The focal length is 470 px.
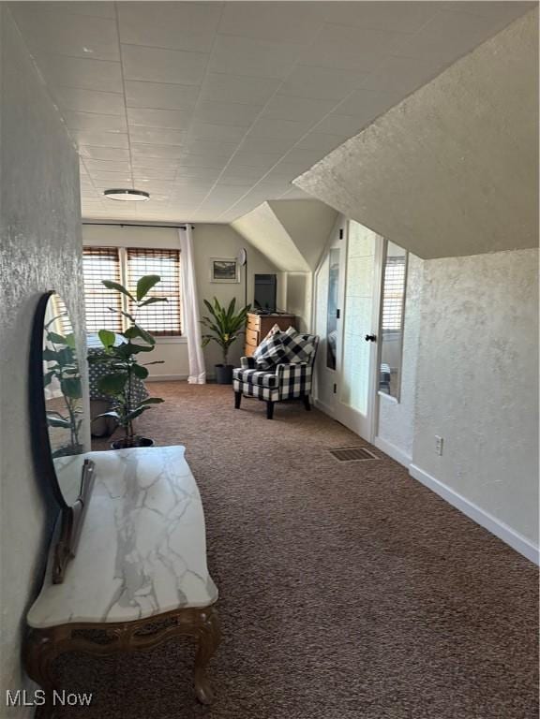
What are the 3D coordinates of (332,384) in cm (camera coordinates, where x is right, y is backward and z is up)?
(66, -505, -26)

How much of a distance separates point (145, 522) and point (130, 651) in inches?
19.2

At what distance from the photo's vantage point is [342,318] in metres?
4.75

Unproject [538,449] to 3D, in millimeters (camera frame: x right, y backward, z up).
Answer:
(1339, -2365, -451)

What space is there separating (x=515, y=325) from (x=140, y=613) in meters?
2.21

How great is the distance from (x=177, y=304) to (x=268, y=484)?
153 inches

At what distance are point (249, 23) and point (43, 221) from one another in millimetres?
995

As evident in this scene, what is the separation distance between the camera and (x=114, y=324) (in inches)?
252

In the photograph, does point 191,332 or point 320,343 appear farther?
point 191,332

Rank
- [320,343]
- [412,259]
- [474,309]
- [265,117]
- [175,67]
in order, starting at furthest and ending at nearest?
[320,343], [412,259], [474,309], [265,117], [175,67]

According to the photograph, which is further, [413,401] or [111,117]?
[413,401]

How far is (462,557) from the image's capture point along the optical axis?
2.46 metres

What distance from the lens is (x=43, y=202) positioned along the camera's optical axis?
1782 mm

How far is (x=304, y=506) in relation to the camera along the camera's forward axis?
9.82 ft

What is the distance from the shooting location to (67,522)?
5.55 ft

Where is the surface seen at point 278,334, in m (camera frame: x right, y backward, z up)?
(0.10, -5.40, 0.28)

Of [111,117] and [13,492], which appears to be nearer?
[13,492]

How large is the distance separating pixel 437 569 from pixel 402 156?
6.75 feet

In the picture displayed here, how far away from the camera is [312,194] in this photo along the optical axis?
358 cm

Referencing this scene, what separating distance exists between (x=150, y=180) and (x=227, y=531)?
8.72 feet

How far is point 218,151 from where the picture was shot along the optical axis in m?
2.84

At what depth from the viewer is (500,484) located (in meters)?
2.63

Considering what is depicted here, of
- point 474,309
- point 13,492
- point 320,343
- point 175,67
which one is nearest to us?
point 13,492
